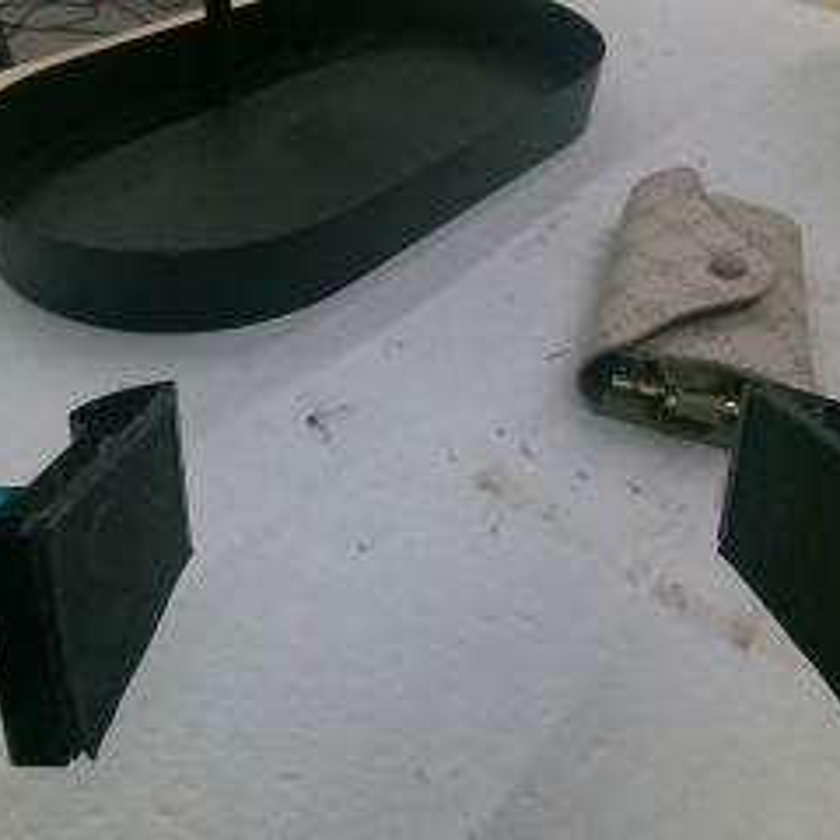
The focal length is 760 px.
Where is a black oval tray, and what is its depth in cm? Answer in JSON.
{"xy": [215, 166], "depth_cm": 30.9}
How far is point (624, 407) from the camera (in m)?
0.22
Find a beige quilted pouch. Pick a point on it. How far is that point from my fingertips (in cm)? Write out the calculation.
Where the fingertips would meet: pixel (453, 470), depth ≈ 11.4 cm
Beige quilted pouch: pixel (701, 330), depth ≈ 20.8 cm
Ahead = object depth - fingertip depth = 20.8 - 11.4 = 9.4 cm
Right of the fingertips ≈ 7.6 cm
Down from the fingertips ≈ -3.2 cm
Distance = √(ahead² + right² + down²) = √(9.4² + 7.6² + (-3.2)²) = 12.5 cm
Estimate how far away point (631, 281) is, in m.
0.23
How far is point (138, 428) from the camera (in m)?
0.09
